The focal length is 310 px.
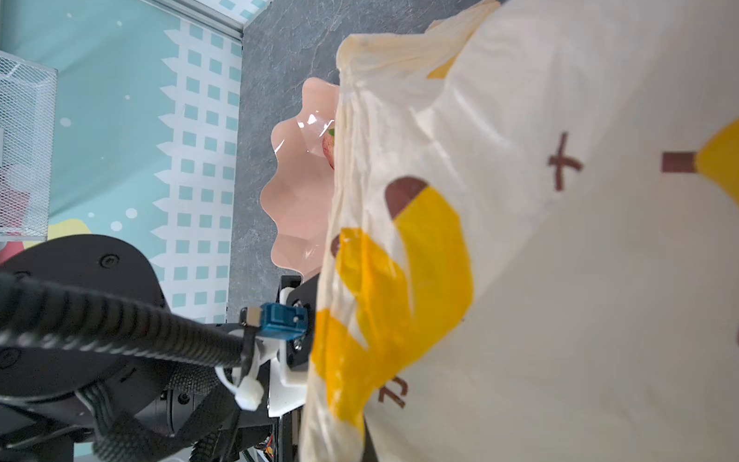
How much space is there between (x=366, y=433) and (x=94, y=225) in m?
0.75

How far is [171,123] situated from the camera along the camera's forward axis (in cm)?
66.8

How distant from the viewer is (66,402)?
0.355ft

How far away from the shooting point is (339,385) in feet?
0.29

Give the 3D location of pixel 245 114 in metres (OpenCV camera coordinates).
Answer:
(-0.282, -0.244, 0.675)

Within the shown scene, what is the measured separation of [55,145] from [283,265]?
0.52 m

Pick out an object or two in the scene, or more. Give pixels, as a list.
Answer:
- bag [576, 300]
- strawberry [328, 148]

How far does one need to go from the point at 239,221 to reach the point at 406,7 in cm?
50.3

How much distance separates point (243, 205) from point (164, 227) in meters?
0.19

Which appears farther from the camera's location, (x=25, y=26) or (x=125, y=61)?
(x=125, y=61)

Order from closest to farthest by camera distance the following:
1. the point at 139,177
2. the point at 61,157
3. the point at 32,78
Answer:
1. the point at 32,78
2. the point at 61,157
3. the point at 139,177

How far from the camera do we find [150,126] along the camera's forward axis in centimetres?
63.7

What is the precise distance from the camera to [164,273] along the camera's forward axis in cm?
67.6

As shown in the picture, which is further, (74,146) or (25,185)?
(74,146)

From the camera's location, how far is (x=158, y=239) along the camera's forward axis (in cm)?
66.2

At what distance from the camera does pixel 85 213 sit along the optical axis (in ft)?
1.85

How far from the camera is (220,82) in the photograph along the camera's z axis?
0.74m

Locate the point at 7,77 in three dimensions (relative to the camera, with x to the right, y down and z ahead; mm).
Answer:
(-551, -219, 418)
